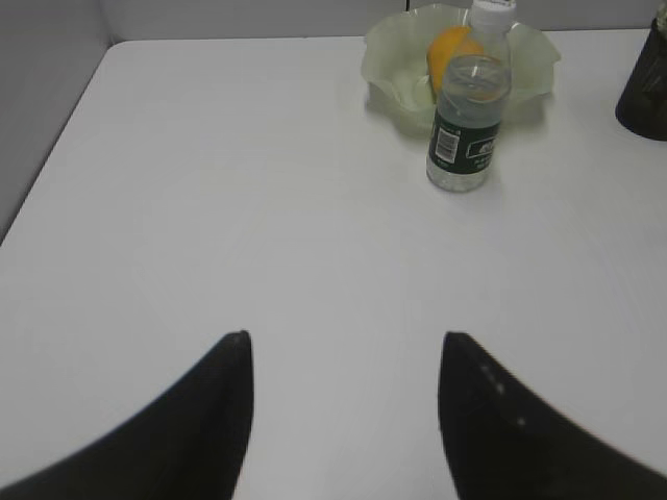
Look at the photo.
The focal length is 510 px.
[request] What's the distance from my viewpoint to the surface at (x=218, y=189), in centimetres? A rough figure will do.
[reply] about 49 cm
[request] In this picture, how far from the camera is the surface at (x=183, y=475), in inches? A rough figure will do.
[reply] about 3 in
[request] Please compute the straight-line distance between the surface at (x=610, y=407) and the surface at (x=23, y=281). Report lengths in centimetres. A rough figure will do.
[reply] about 45 cm
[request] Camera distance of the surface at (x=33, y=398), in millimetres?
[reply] about 356 mm
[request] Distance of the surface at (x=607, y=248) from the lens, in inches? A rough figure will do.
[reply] about 17 in
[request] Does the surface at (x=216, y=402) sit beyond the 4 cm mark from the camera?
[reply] yes
